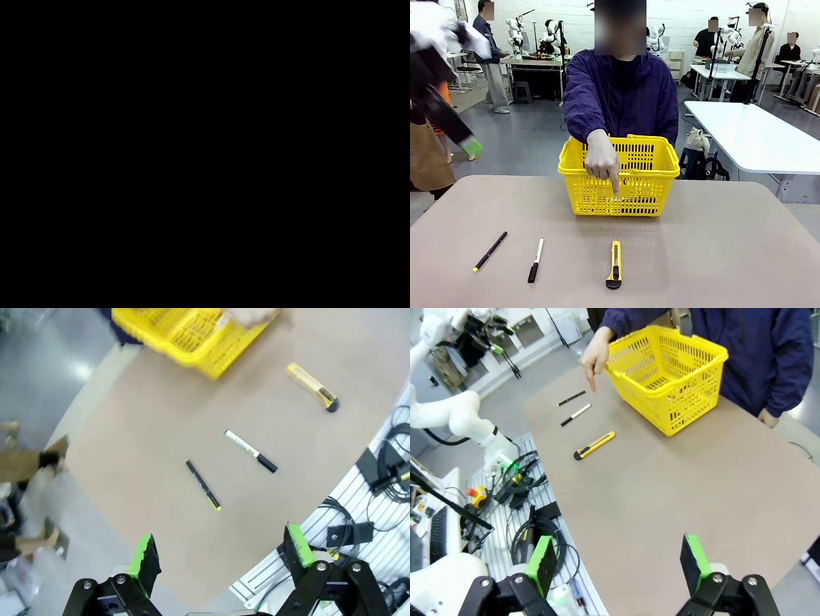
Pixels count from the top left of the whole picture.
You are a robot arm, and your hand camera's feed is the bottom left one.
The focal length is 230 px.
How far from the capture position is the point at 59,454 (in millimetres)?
1702

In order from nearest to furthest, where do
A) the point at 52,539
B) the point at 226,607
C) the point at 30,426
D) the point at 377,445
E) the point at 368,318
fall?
the point at 368,318
the point at 377,445
the point at 226,607
the point at 52,539
the point at 30,426

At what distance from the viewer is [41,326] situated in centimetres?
202.5

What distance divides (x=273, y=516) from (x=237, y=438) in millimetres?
186

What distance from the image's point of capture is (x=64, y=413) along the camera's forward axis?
1789mm

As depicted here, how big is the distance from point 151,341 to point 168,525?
404mm

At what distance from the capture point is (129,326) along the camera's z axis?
369 mm

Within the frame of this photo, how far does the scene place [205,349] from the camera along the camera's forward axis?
13.04 inches

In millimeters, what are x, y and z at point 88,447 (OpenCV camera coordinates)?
(-335, -48, 611)

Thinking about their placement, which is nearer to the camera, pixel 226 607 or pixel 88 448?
pixel 88 448

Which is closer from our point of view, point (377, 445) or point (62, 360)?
point (377, 445)

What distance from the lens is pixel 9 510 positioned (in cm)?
184.4

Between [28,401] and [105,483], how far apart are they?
228.8cm

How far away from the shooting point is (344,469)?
0.438 metres

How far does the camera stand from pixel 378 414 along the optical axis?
0.416 m

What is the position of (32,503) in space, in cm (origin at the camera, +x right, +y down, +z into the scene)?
(-177.6, 40.4, 190.7)

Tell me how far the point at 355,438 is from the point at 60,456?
6.623 feet
